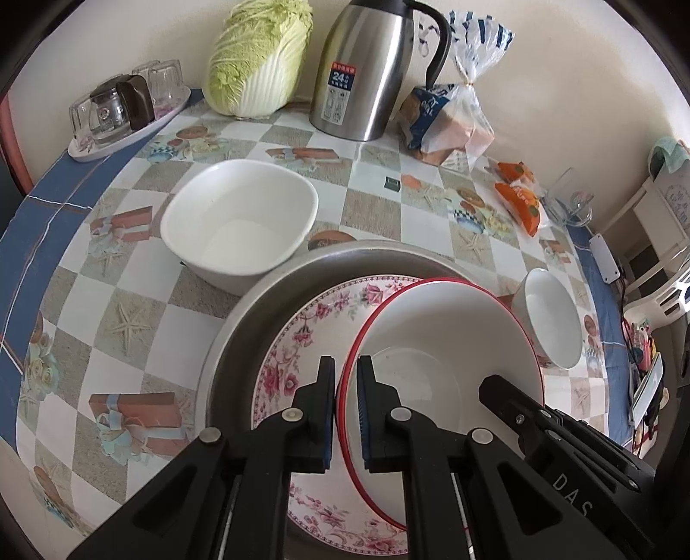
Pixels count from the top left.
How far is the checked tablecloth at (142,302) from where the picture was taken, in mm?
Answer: 181
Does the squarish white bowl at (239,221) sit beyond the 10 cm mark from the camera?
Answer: Yep
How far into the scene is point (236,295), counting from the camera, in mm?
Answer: 202
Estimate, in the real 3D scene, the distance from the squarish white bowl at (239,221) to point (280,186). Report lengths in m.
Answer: 0.063
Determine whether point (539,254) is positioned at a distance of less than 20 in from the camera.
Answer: Yep
